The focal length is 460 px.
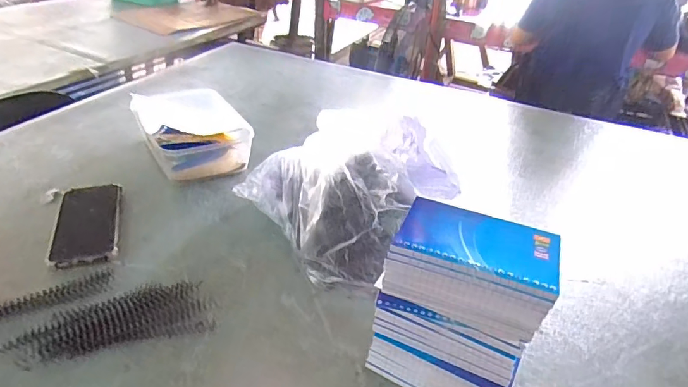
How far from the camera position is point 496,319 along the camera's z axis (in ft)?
1.239

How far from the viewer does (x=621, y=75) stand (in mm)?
1633

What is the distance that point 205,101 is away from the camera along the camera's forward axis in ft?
2.977

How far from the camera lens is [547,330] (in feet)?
1.791

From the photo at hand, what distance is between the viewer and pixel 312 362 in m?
0.483

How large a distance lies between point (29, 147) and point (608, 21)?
1.708 m

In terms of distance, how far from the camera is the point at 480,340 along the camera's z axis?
398 mm

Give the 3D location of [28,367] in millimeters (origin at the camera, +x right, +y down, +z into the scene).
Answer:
(-312, 172, 458)

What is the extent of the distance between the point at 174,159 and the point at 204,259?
23.1 centimetres

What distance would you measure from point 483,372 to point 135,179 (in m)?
0.617

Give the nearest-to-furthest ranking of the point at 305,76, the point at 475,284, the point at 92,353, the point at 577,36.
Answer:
the point at 475,284 → the point at 92,353 → the point at 305,76 → the point at 577,36

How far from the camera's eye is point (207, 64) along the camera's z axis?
3.987 ft

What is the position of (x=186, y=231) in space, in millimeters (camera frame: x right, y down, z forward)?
(-222, 54, 653)

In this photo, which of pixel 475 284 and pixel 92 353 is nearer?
pixel 475 284

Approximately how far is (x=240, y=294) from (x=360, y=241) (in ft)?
0.522

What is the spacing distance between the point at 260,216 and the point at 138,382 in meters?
0.293

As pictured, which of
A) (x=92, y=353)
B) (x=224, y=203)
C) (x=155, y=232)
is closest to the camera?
(x=92, y=353)

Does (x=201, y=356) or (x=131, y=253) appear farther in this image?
(x=131, y=253)

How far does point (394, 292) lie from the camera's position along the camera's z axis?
1.345 ft

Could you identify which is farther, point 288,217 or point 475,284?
point 288,217

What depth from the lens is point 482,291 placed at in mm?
364

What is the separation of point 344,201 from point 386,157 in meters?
0.133

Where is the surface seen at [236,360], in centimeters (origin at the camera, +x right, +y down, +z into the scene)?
(-11.2, 17.4, 48.1)
